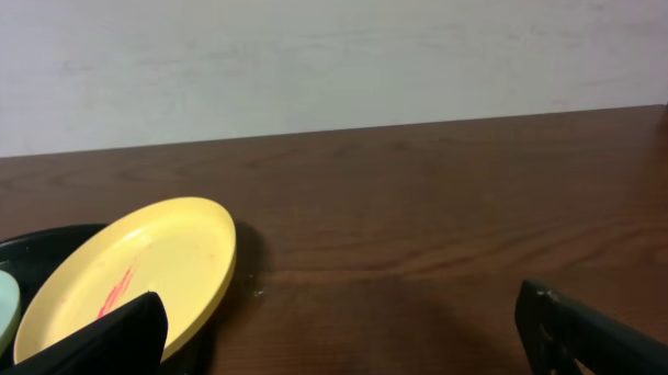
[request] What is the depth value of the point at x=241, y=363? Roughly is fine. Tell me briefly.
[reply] Close to 26 cm.
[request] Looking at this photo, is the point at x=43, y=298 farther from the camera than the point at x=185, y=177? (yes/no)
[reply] No
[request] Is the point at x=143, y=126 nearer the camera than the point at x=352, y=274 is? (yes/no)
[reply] No
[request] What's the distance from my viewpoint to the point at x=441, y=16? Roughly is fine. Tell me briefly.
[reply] About 53 cm from the camera.
